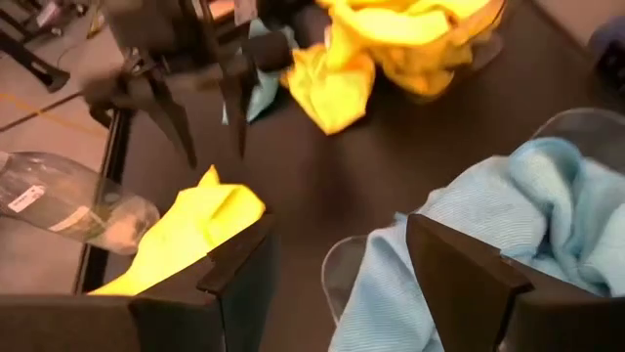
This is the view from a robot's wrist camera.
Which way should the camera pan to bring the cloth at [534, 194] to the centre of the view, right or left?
right
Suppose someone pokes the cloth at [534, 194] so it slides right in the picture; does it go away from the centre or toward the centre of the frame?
away from the centre
